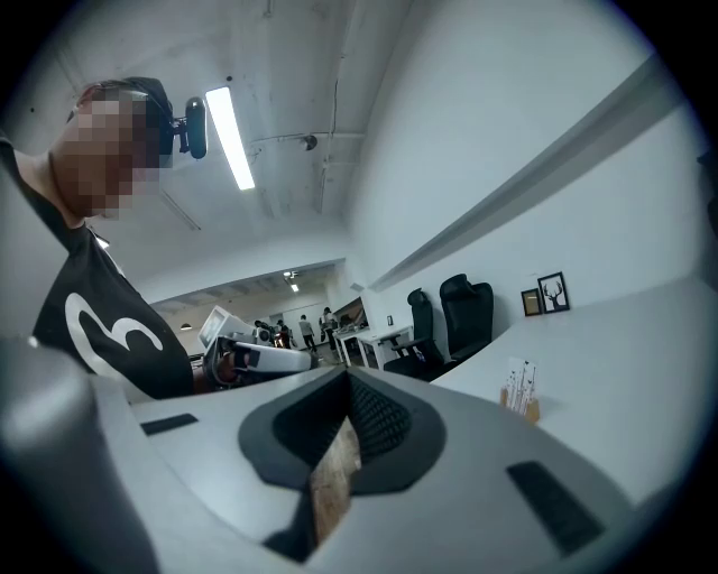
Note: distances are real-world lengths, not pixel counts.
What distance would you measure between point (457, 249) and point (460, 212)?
339 mm

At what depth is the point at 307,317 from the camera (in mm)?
4927

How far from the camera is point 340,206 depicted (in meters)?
2.996

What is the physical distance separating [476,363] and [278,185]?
294.6 centimetres

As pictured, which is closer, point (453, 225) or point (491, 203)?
point (491, 203)

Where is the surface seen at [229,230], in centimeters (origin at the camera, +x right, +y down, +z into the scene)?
(-221.4, -100.0, 252.7)

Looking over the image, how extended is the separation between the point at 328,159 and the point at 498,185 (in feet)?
6.111

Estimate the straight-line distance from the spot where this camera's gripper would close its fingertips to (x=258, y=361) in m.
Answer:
0.109

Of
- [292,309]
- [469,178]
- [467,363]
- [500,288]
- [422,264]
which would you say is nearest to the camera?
[467,363]

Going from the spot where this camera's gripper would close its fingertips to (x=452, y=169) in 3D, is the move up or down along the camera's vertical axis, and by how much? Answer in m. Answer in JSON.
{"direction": "up", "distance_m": 0.795}

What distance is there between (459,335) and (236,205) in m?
3.468

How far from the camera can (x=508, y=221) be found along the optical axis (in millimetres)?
752

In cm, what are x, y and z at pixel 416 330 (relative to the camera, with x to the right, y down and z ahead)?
(65.4, 45.8, 170.5)

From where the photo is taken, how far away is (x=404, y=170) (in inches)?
50.16

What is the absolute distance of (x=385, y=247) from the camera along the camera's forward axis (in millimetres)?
1939

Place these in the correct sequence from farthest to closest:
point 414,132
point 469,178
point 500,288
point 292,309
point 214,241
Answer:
point 292,309, point 214,241, point 414,132, point 500,288, point 469,178

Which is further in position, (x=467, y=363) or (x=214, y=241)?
(x=214, y=241)

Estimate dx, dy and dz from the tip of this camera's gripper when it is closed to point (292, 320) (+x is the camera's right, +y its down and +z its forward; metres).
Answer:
(-1.837, 0.929, 4.693)

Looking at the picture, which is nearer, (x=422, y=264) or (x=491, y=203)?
(x=491, y=203)

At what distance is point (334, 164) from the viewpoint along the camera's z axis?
1928 millimetres

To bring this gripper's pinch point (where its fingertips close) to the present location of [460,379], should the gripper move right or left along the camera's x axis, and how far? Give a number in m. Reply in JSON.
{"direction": "right", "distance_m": 0.383}

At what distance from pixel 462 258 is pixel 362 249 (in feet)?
5.386

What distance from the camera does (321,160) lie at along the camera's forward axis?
1929 mm

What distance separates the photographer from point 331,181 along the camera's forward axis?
2284mm

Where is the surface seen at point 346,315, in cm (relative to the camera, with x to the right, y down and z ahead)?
(-23.9, 79.1, 460.9)

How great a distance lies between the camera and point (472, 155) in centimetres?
70.2

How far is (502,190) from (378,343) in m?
1.777
